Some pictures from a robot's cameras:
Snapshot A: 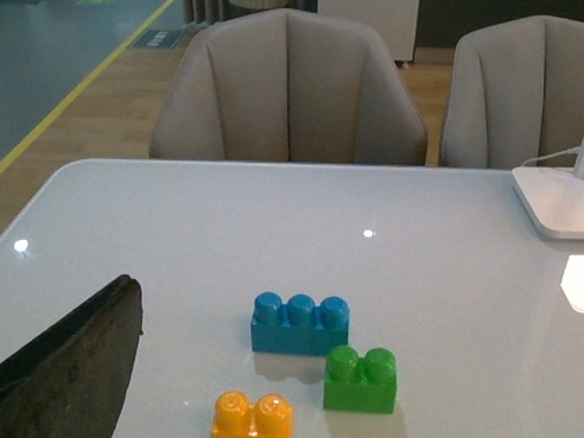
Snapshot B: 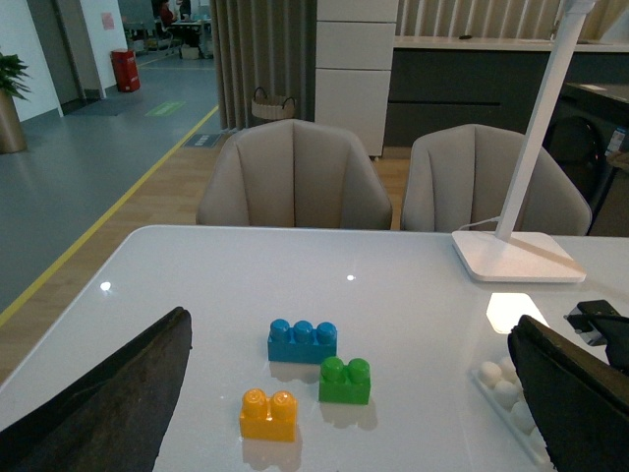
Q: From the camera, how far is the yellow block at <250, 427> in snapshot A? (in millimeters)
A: about 441 mm
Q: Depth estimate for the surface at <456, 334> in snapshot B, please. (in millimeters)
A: about 605 mm
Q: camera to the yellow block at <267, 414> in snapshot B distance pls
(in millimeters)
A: about 427 mm
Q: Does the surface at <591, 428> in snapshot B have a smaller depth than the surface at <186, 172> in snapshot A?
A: yep
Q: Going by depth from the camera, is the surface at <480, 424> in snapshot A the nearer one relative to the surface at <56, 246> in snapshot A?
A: yep
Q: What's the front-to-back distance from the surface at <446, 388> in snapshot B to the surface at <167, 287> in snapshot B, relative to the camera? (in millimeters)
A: about 196 mm
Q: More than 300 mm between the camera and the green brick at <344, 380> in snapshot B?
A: yep
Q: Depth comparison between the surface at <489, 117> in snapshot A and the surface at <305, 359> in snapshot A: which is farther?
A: the surface at <489, 117> in snapshot A
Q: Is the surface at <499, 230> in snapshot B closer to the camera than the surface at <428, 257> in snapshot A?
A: nope
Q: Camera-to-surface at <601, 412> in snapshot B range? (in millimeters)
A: about 72 mm
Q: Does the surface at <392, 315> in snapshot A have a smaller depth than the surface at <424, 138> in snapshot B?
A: yep
